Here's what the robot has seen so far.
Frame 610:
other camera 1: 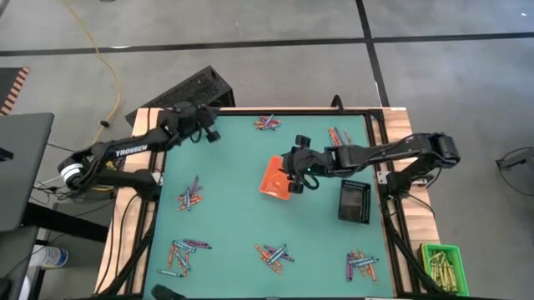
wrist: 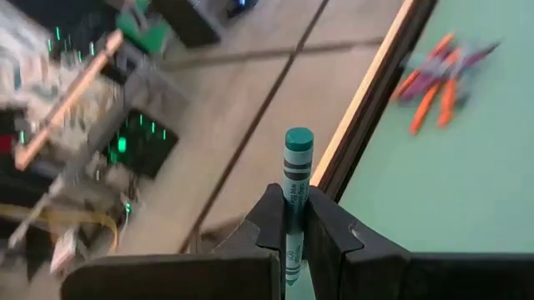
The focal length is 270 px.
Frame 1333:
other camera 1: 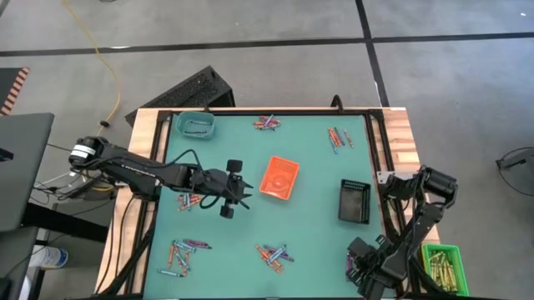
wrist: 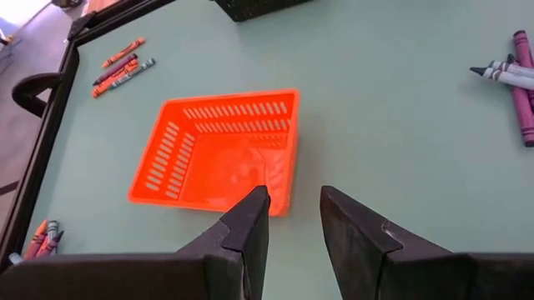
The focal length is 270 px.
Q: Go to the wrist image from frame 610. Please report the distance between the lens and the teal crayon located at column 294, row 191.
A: 9 cm.
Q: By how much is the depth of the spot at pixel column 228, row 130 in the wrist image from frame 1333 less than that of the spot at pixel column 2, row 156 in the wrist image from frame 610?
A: 185 cm.
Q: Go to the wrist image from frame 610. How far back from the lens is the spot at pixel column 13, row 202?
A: 229 cm.
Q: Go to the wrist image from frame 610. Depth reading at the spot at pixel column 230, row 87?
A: 233 cm.
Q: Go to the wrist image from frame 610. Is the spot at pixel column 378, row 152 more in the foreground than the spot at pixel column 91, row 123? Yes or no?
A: Yes.
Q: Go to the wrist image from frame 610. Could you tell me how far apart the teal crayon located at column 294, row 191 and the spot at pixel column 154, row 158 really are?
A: 247 cm.
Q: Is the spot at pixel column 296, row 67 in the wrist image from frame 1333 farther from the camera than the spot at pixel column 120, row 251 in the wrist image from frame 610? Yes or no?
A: No.
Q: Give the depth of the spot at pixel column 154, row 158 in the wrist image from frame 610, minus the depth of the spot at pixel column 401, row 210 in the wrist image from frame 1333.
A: 213 cm.
